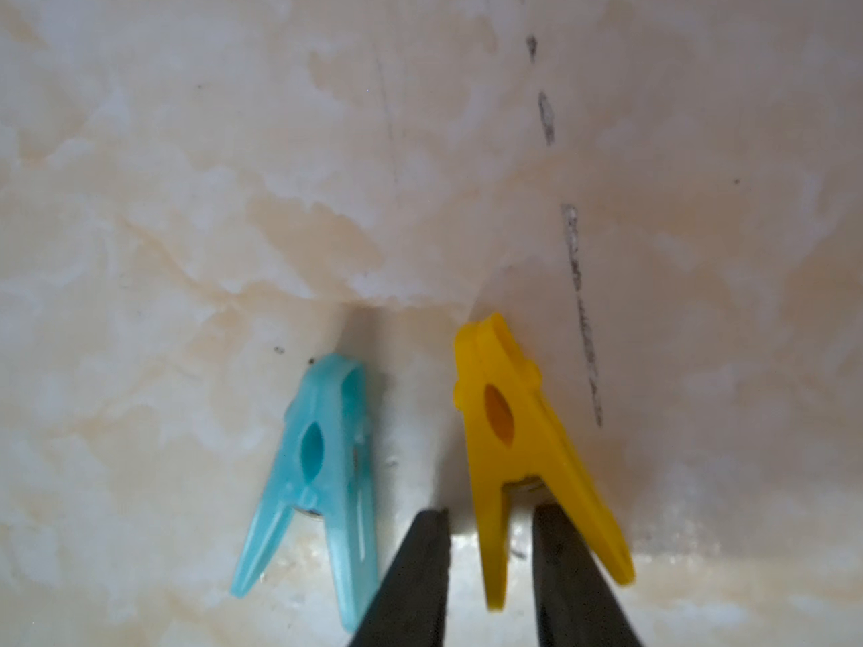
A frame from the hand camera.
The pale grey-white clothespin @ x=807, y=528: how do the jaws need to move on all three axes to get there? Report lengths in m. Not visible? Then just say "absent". absent
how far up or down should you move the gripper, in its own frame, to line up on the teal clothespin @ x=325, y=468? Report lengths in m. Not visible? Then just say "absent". up 0.018
